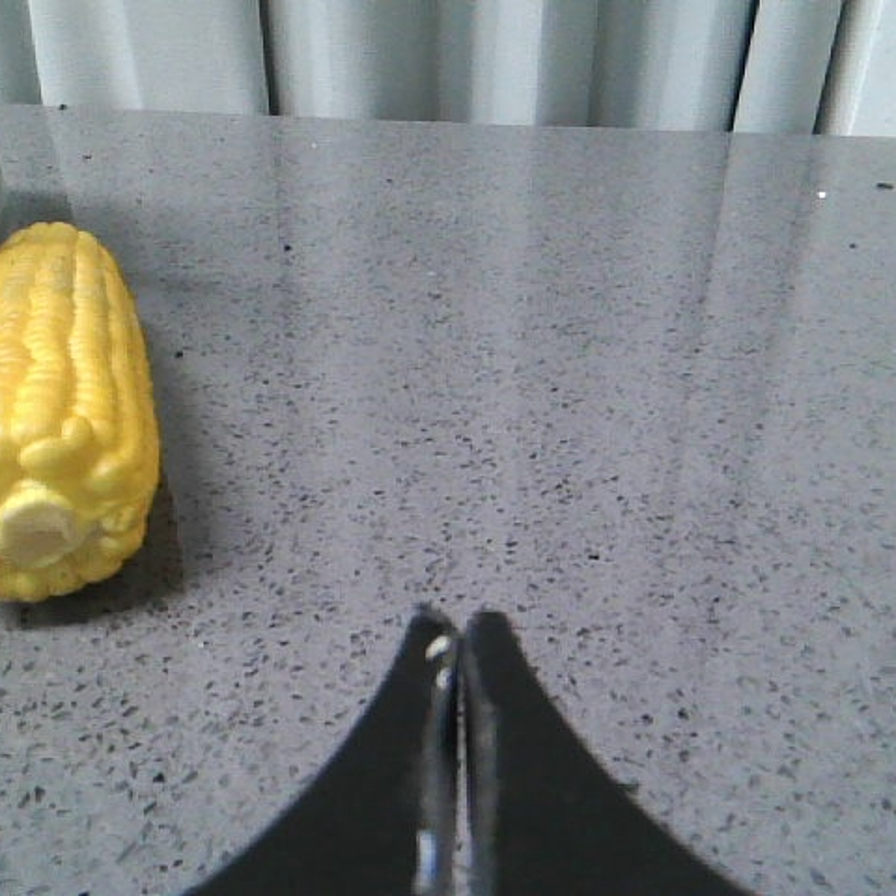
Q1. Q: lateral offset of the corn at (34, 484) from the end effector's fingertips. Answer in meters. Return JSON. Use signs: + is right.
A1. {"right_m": -0.08}

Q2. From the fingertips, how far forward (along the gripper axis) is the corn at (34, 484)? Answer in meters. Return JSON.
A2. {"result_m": 0.07}

